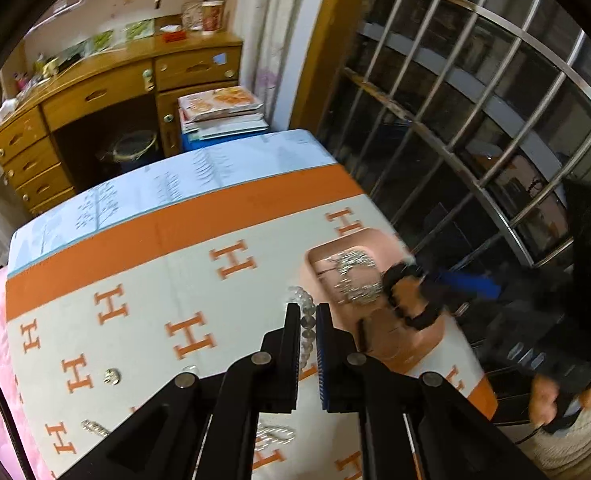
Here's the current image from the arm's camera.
**Question:** I want to know how far the point at (395, 93) is from the point at (233, 345). Use inches. Round it.
**Answer:** around 28 inches

**Question:** What's the depth to the point at (307, 192) (inches)? Round it.
**Answer:** around 15 inches

**Question:** Camera distance of the point at (99, 272) (inches)? Round it.
**Answer:** around 10 inches

**Question:** Need to know the nearer one: the point at (295, 228) or the point at (233, 345).
**Answer:** the point at (233, 345)

**Question:** How far apart are the point at (405, 365) and the point at (307, 192) in real space, point to point (inches)? Round it.
**Answer:** around 11 inches

**Question:** distance camera the point at (405, 365)
Use inches. Round it.
**Answer:** around 9 inches

**Question:** How far does the point at (395, 93) lie from the point of view of this shot (inches)? Round it.
**Answer:** around 22 inches

**Question:** The point at (254, 304) is how far from the camera (inches)? Round it.
**Answer:** around 11 inches

